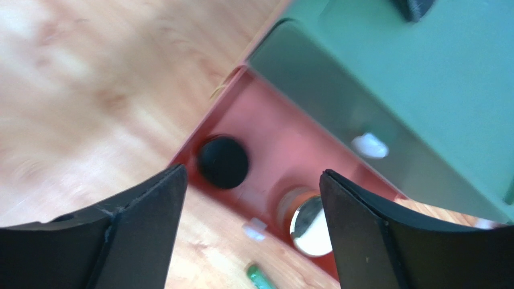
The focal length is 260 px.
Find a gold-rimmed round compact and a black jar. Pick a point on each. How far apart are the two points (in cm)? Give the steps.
Gold-rimmed round compact: pixel (310, 219), depth: about 21.5 cm
Black jar: pixel (223, 161), depth: about 22.6 cm
Offset in the image plane: about 8.8 cm
Depth offset = 22.6 - 21.5 = 1.1 cm
Distance = sqrt(offset in the image plane^2 + depth offset^2) = sqrt(8.8^2 + 1.1^2) = 8.9 cm
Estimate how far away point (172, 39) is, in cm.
30.3
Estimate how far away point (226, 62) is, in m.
0.324
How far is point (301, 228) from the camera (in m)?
0.214
